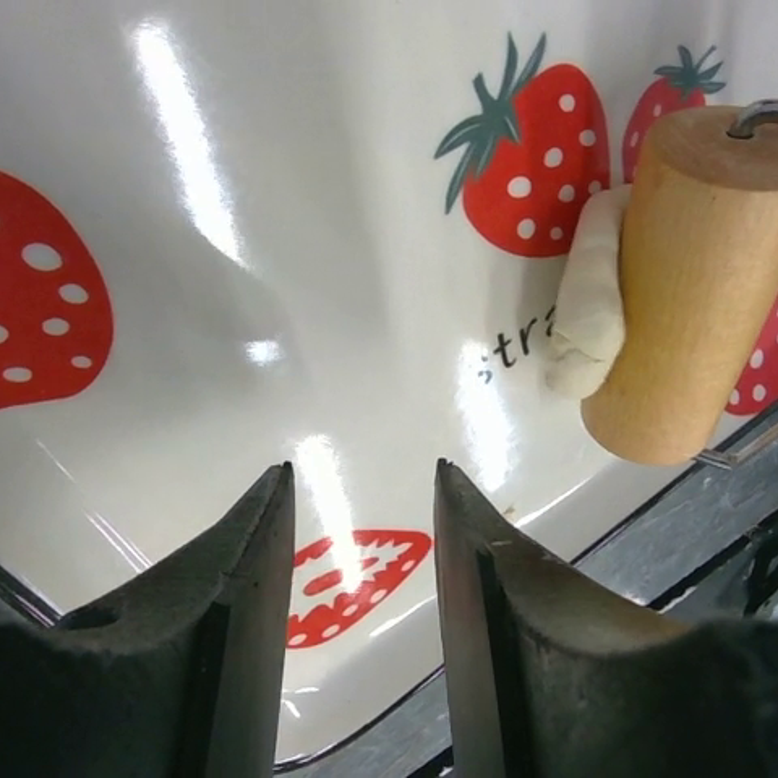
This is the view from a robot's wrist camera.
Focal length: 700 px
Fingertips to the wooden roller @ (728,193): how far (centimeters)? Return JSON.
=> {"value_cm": 9.9}
